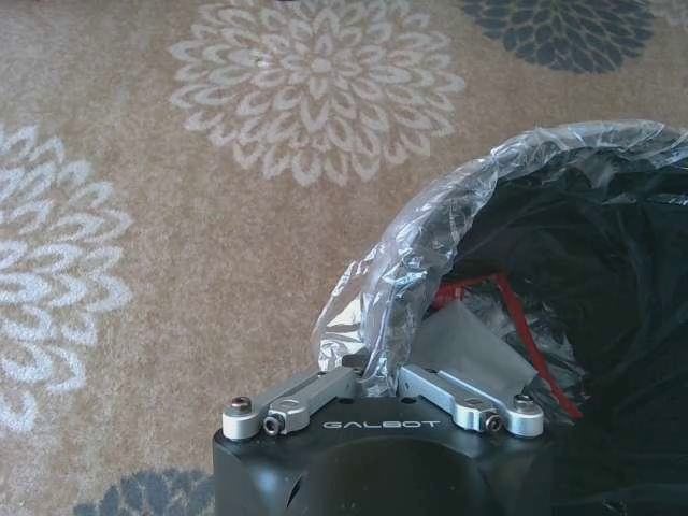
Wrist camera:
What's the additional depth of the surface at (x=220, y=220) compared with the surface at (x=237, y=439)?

around 40.4 cm

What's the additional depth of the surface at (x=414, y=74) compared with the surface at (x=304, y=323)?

around 16.9 cm

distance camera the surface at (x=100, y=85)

around 60.1 cm

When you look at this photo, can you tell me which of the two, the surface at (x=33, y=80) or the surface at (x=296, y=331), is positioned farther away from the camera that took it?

the surface at (x=33, y=80)

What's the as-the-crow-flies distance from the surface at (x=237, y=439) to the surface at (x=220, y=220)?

around 43.6 cm

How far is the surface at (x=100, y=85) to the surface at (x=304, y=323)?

around 45.5 cm

